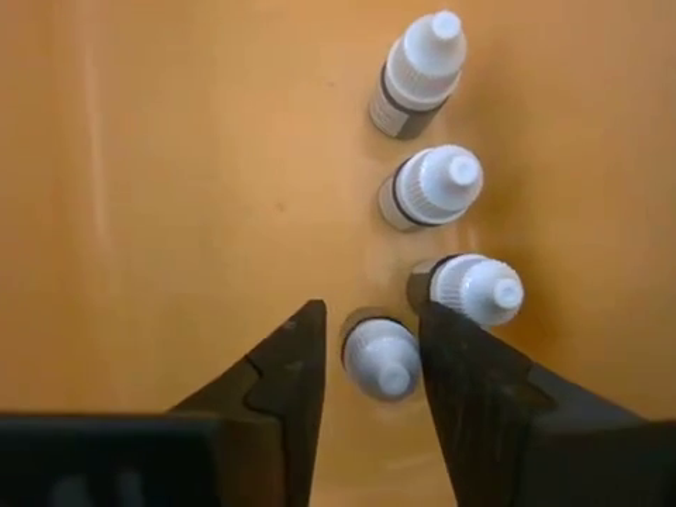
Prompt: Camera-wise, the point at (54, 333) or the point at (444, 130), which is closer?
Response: The point at (54, 333).

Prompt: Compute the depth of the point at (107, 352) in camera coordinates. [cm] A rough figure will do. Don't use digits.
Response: Thirteen centimetres.

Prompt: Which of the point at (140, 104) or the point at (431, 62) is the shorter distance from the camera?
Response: The point at (431, 62).

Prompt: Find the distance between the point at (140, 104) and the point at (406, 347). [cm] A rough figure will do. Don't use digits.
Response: Ten centimetres.

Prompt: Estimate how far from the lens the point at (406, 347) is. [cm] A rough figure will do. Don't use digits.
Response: Ten centimetres.

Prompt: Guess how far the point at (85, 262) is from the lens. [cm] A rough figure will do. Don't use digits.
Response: Thirteen centimetres.

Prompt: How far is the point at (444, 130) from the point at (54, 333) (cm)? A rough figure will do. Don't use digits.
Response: Twelve centimetres.

